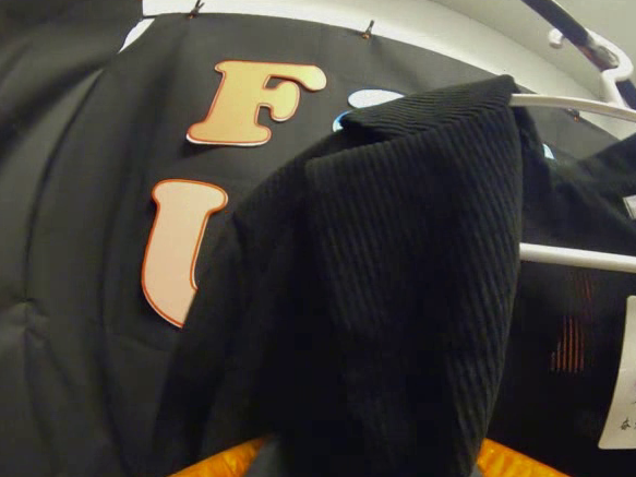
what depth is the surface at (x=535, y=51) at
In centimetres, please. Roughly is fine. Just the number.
164
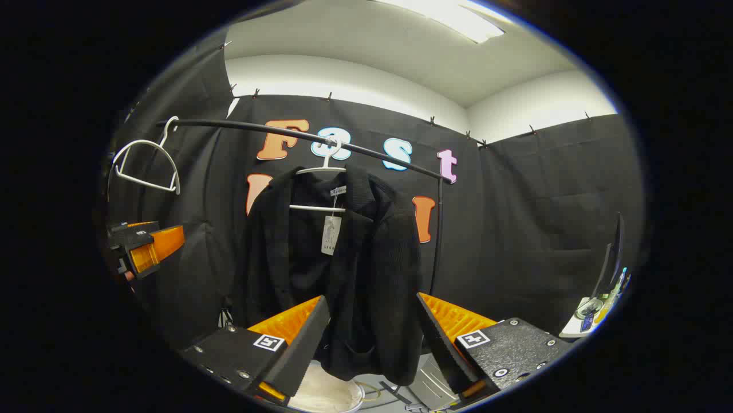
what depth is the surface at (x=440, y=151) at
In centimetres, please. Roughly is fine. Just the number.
126
